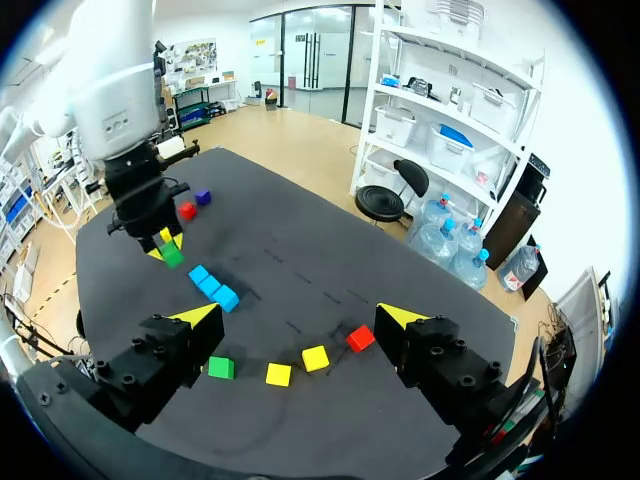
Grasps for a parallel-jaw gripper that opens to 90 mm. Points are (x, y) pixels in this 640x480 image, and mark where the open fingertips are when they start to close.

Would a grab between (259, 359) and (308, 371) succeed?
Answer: No

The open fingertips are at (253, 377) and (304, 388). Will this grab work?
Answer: Yes

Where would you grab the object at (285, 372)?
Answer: [[261, 373], [297, 378]]

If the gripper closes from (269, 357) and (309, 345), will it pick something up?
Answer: No

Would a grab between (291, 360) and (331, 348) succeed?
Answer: Yes

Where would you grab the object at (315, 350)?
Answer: [[296, 364], [331, 356]]

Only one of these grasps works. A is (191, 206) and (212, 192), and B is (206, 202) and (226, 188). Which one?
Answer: A

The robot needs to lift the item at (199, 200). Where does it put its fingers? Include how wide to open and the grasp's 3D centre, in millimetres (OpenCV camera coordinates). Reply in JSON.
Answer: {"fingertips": [[191, 207], [215, 192]], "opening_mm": 79, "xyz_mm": [-274, -90, 517]}

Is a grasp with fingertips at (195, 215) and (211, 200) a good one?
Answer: No

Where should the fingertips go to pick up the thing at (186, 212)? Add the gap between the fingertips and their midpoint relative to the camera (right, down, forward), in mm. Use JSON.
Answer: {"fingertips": [[178, 218], [199, 208]], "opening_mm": 61, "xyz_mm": [-298, -49, 477]}

